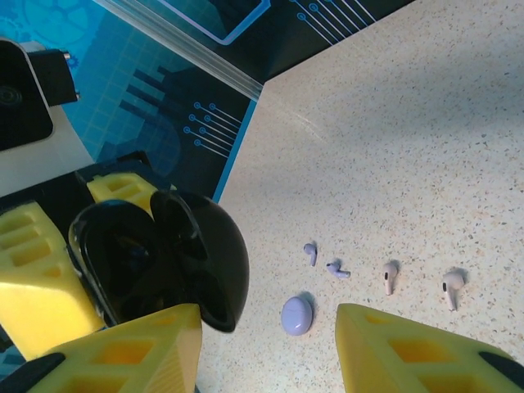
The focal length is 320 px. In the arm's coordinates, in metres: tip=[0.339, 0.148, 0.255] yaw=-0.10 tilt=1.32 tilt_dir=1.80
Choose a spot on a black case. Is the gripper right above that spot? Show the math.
Black case: at (164, 254)
Going straight down, the gripper lands at: (267, 318)
Offset right in the picture ≈ -0.008 m
Offset up in the picture ≈ 0.014 m
Picture right, in the arm's axes = (cos(yaw), sin(yaw)) = (cos(-0.10), sin(-0.10)) = (0.995, -0.100)
Picture up, in the arm's axes = (-sin(yaw), cos(yaw)) = (0.100, 0.995)
Move = offset right · picture right + offset up · picture up = -0.008 · (0.995, -0.100) + 0.014 · (0.100, 0.995) = (-0.007, 0.015) m
Goal = tip + move = (0.339, 0.148) + (-0.007, 0.015) = (0.332, 0.163) m
Distance to move = √((-0.007)² + 0.015²) = 0.017 m
Lined up (within 0.02 m)? 0.017 < 0.02, so yes
